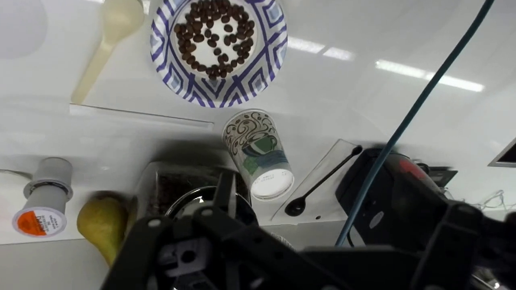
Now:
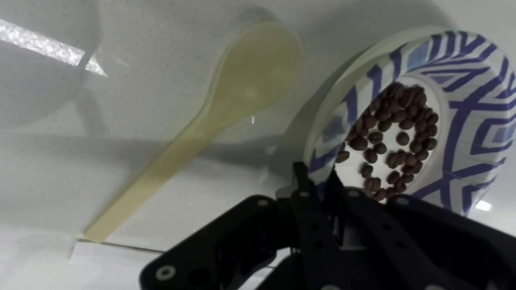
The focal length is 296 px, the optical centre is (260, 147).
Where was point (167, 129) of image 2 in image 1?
[95, 52]
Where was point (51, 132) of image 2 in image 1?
[45, 59]
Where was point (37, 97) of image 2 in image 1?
[34, 44]
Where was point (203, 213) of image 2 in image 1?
[129, 92]
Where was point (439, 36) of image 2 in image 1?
out of view
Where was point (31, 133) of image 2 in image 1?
[37, 60]
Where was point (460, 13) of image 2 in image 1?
out of view
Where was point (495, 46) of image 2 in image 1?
out of view
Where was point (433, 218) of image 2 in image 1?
on the gripper
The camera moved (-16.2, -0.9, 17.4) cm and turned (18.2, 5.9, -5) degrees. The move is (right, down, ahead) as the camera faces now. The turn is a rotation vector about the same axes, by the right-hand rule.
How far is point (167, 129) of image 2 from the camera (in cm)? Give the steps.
Match in image 1: (95, 52)
Lens distortion: small
Corrected for the turn = (95, 52) rotated by (-18.2, -5.9, 5) degrees = (69, 131)
Shift in x = 69 − 167 = -98 px
Pixels from centre = 69 − 260 = -191 px
Depth = (focal length × move right − pixels from centre × move ahead) ÷ shift = (296 × (-16.2) − (-191) × 17.4) ÷ (-98) = (-4795.2 − (-3323.4)) ÷ (-98) = -1471.8 ÷ (-98) = 15.0 cm
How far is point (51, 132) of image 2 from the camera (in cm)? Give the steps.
Match in image 1: (45, 59)
Lens distortion: small
Corrected for the turn = (45, 59) rotated by (-18.2, -5.9, 5) degrees = (13, 132)
Shift in x = 13 − 51 = -38 px
Pixels from centre = 13 − 260 = -247 px
Depth = (focal length × move right − pixels from centre × move ahead) ÷ shift = (296 × (-16.2) − (-247) × 17.4) ÷ (-38) = (-4795.2 − (-4297.8)) ÷ (-38) = -497.4 ÷ (-38) = 13.1 cm
